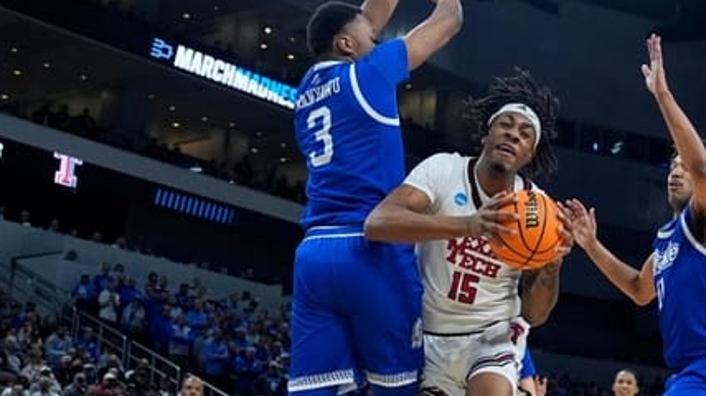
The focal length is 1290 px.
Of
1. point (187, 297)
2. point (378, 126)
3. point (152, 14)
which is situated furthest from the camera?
point (152, 14)

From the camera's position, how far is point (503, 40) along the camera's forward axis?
41.2 meters

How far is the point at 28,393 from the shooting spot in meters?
18.5

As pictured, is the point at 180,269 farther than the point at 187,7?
No

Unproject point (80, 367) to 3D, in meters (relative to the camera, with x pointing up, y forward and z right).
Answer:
(-2.66, 20.62, -4.27)

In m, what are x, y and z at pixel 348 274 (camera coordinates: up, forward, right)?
(-0.35, 5.85, -0.02)

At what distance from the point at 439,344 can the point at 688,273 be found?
1.77 m

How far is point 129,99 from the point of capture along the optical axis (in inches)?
1419

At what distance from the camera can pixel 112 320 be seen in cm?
2572

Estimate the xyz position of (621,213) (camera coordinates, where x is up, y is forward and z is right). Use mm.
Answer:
(-516, 42725, 8953)

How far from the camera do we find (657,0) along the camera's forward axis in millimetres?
44197

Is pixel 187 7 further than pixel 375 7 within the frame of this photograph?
Yes

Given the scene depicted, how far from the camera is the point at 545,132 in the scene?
22.2 ft

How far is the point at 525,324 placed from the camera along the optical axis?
692cm

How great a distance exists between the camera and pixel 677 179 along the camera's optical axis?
24.2 feet

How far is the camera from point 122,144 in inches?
1306

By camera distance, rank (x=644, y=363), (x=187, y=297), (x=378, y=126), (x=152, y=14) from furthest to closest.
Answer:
1. (x=644, y=363)
2. (x=152, y=14)
3. (x=187, y=297)
4. (x=378, y=126)

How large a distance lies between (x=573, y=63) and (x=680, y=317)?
36848mm

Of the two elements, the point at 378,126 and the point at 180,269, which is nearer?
the point at 378,126

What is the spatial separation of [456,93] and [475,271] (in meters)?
35.4

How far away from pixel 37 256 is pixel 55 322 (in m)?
4.45

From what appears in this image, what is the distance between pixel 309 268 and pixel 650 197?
3836 cm

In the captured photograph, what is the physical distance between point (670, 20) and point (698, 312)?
39.4 meters
